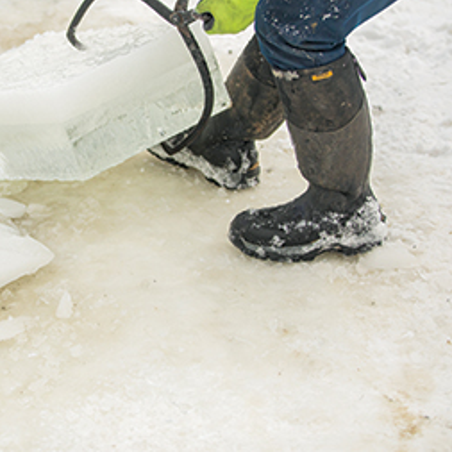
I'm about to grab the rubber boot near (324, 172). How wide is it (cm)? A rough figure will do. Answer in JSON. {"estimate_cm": 13}
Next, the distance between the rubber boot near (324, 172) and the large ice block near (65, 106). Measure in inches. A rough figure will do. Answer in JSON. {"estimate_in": 19}
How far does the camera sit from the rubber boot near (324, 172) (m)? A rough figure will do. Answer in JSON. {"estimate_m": 1.75}
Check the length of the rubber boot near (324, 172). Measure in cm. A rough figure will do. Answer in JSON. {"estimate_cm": 39}
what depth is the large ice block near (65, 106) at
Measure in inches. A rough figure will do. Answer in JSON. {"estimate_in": 68}
